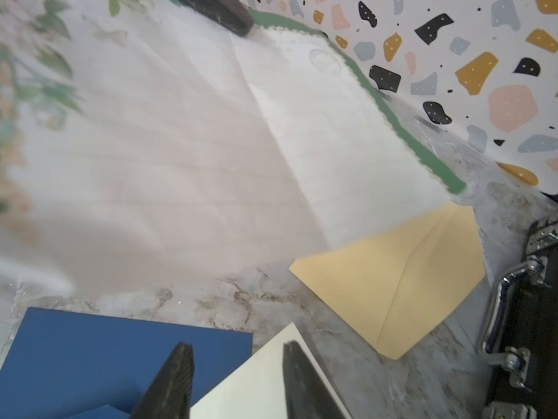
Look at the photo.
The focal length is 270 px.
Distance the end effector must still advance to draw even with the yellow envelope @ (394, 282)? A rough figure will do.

~17 centimetres

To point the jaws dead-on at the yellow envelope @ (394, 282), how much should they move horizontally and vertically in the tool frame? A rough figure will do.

17 centimetres right and 12 centimetres down

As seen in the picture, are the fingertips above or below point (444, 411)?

above

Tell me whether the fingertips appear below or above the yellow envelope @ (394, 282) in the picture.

below

